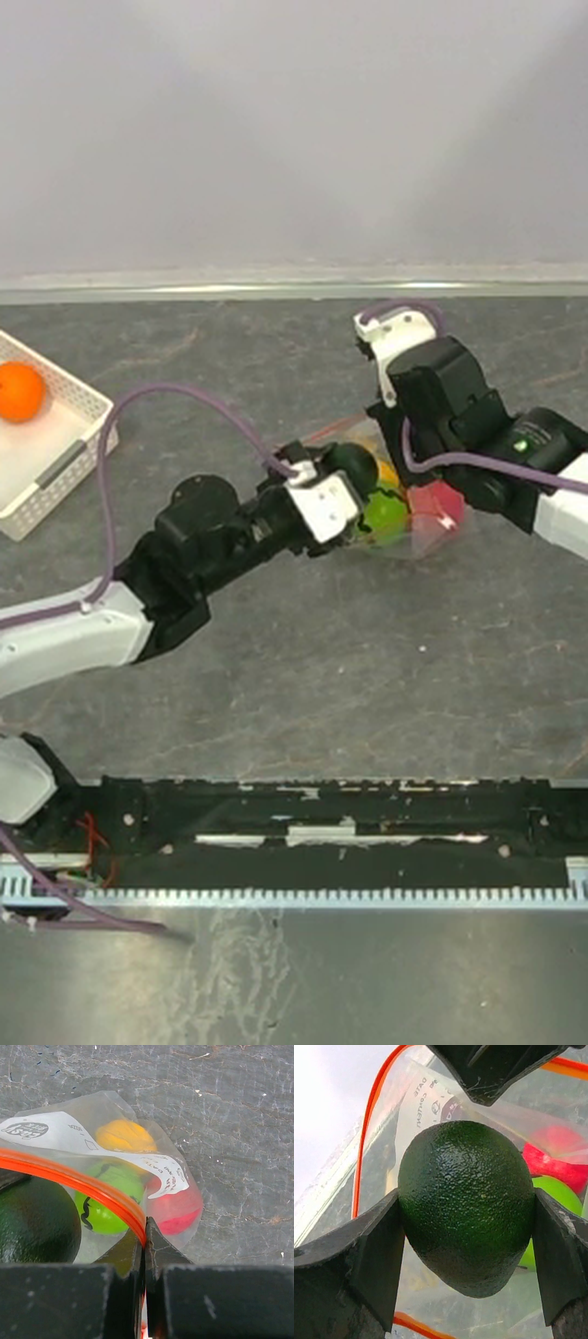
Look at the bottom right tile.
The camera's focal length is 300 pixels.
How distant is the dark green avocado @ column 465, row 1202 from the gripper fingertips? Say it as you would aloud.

Thirty-seven millimetres

